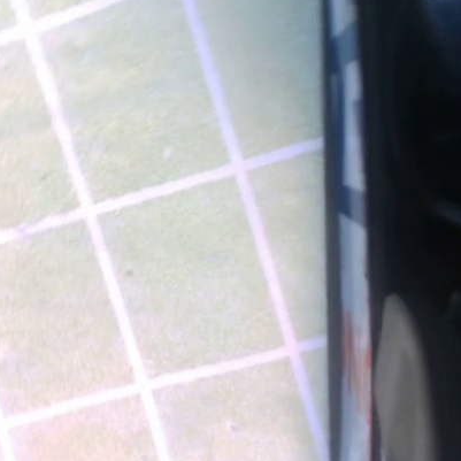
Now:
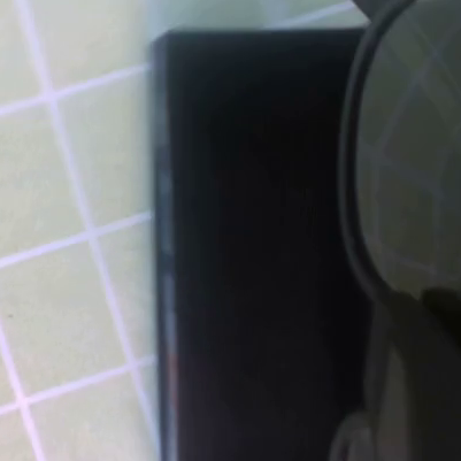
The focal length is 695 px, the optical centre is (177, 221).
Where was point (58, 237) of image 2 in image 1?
[192, 170]
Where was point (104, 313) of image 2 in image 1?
[252, 275]
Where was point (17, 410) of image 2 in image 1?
[138, 396]
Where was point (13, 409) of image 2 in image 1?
[132, 394]
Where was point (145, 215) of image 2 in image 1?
[314, 143]
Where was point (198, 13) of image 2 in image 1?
out of view
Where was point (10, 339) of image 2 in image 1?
[129, 304]
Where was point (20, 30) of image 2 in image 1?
out of view
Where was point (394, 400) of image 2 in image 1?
on the gripper
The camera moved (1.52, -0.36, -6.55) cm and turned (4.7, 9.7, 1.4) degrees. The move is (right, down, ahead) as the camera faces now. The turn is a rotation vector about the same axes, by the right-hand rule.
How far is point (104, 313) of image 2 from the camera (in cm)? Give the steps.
In image 1: (252, 275)
Lens distortion: small
With the camera's turn undone = (252, 275) rotated by (-4.7, -9.7, -1.4) degrees = (136, 332)
Shift in x = 136 - 104 = 32 px
Pixels from centre = 136 - 177 = -41 px
Depth = (focal length * move right - pixels from centre * move ahead) / shift = (695 * 1.52 - (-41) * (-6.55)) / 32 = (1056.4 - 268.55) / 32 = 787.85 / 32 = 24.6 cm
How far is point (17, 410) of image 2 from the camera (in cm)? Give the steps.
In image 1: (138, 396)
Lens distortion: small
With the camera's turn undone = (138, 396) rotated by (-4.7, -9.7, -1.4) degrees = (20, 466)
Shift in y = 466 - 410 = 56 px
Pixels from centre = 466 - 221 = 245 px
Depth = (focal length * move down - pixels from centre * move ahead) / shift = (695 * (-0.36) - 245 * (-6.55)) / 56 = (-250.2 - (-1604.75)) / 56 = 1354.55 / 56 = 24.2 cm
